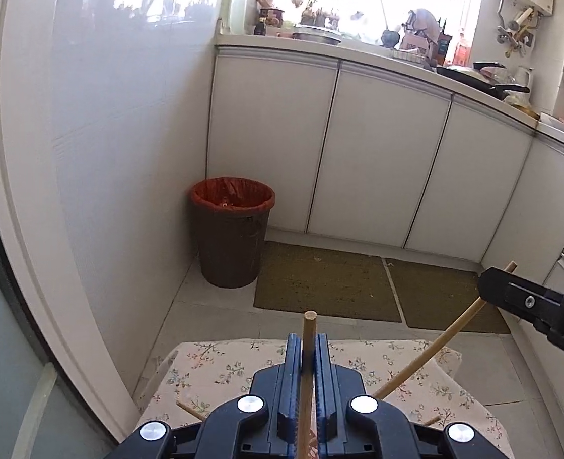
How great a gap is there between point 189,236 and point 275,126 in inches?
18.35

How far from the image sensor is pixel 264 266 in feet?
3.709

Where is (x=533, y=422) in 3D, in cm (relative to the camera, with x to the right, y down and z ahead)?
(77.7, 57.5, 58.0)

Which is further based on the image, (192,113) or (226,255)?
(226,255)

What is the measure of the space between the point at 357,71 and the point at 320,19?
0.679 meters

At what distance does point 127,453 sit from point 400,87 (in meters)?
1.080

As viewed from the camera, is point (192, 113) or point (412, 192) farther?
point (412, 192)

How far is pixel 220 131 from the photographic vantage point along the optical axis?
3.382 ft

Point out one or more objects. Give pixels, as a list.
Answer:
- red liner (233,206)
- wooden chopstick (304,392)

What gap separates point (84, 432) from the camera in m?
0.255

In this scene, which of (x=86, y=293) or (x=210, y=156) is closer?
(x=86, y=293)

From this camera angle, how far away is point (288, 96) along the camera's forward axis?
0.955 metres

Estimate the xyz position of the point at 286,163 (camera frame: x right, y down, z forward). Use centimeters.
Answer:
(1.4, -23.1, 107.0)

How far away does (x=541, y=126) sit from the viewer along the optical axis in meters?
0.821

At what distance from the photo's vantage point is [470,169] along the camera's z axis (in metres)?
1.003

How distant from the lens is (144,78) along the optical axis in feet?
1.730

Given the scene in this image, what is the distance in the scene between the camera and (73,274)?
0.253m

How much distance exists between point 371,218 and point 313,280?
0.328m
